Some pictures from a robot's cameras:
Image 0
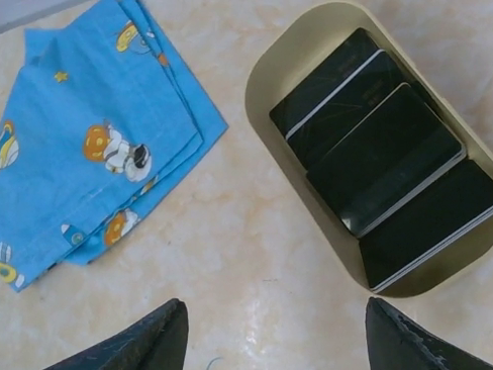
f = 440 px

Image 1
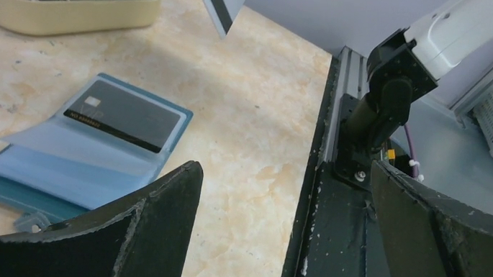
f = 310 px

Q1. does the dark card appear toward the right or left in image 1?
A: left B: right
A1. A: left

